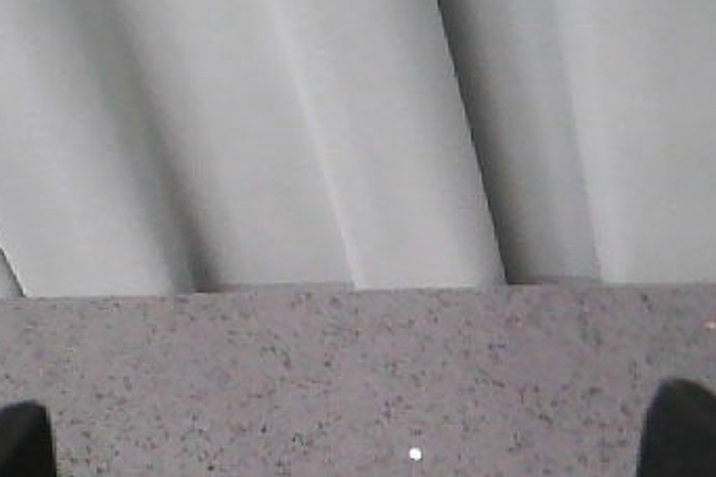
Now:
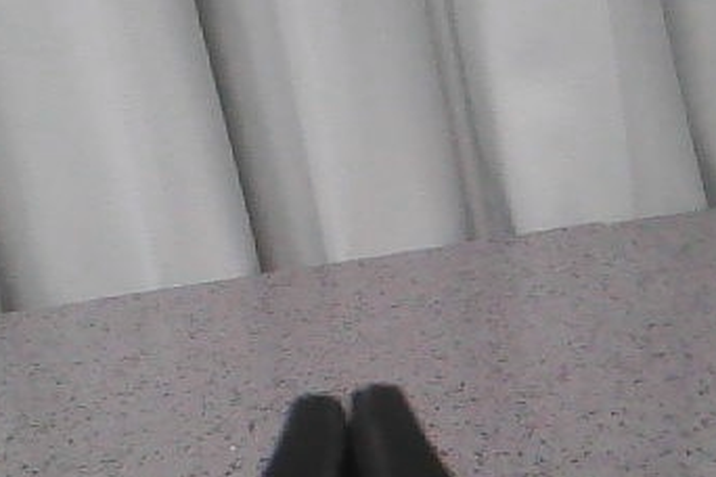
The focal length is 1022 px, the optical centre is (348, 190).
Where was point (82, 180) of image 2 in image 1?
[272, 143]
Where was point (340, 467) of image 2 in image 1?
on the gripper
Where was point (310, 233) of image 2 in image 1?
[577, 234]
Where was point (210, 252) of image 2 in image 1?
[430, 254]
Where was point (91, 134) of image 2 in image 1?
[278, 90]
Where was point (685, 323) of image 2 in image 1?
out of view
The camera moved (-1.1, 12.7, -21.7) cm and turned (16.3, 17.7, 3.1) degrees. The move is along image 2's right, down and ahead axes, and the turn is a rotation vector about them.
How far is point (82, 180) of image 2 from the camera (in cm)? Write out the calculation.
Same point in image 1: (272, 143)
Lens distortion: small
Corrected for the turn = (272, 143) rotated by (-16.3, -17.7, -3.1) degrees = (-68, 463)
Parallax in y = 463 - 180 = 283 px
Pixels from centre = 463 - 190 = 273 px
Depth = (focal length * move down - pixels from centre * move ahead) / parallax = (1022 * 12.7 - 273 * (-21.7)) / 283 = (12979.4 - (-5924.1)) / 283 = 18903.5 / 283 = 66.8 cm
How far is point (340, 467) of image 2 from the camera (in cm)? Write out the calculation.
Same point in image 1: it moves with the camera, so can't triangulate
Depth by eye ≈ 9.4 cm
